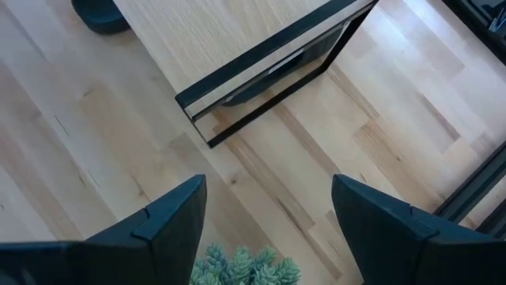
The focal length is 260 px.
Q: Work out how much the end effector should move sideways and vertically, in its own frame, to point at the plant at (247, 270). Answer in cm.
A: left 1.6 and down 13.2
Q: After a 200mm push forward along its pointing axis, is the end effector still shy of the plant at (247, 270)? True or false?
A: false
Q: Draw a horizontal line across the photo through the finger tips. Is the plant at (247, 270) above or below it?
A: below
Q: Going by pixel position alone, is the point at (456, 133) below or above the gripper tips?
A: above
